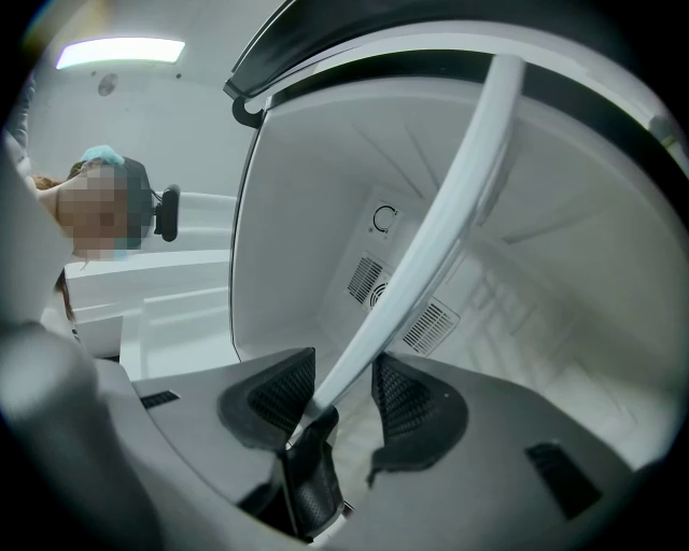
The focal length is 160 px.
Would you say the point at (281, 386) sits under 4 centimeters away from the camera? nope
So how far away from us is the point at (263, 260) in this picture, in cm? 21.5 centimeters from the camera.
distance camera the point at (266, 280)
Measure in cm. The depth is 23.7 centimeters.
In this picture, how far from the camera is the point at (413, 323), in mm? It's about 254 millimeters away.
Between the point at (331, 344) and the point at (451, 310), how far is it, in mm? Just about 267 millimeters.
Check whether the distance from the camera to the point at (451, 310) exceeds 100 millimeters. yep
